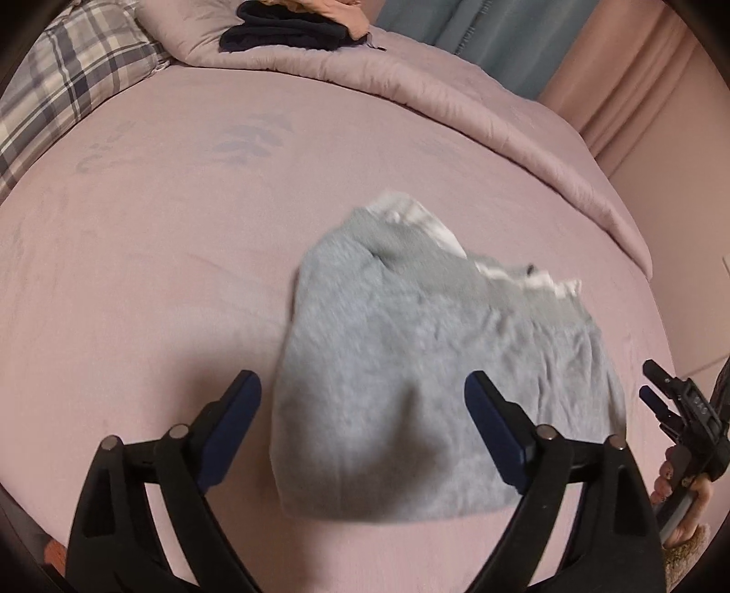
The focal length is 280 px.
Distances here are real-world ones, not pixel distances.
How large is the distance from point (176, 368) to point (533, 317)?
0.30m

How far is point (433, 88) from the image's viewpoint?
1.396ft

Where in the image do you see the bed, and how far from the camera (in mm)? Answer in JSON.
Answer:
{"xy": [136, 273], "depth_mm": 164}

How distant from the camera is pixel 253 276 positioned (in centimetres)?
19.9

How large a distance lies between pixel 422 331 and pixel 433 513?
0.13 m

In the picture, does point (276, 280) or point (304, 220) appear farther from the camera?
point (304, 220)

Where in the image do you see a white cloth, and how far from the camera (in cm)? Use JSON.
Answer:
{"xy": [420, 219], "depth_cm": 22.0}

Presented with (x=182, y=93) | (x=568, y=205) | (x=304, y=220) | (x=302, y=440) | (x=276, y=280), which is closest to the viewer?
(x=302, y=440)

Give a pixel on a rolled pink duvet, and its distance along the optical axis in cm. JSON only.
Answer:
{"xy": [456, 91], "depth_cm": 43.7}

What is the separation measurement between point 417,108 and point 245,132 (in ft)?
1.14

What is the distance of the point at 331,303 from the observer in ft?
0.60

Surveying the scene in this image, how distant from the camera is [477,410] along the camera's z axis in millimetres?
101

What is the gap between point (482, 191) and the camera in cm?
37.8

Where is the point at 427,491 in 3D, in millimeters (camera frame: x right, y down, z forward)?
(37, 115, 138)

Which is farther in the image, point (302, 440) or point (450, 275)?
point (450, 275)

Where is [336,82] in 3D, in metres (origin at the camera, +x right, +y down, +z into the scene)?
(-0.059, -0.431, 0.432)

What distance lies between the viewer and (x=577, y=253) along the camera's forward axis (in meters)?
0.41

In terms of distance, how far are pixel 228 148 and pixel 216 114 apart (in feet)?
0.35

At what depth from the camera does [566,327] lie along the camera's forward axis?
25.5cm

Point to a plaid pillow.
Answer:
(68, 91)

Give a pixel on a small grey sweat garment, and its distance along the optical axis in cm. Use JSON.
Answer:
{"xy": [437, 365], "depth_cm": 18.4}

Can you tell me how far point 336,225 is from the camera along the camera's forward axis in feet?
0.81
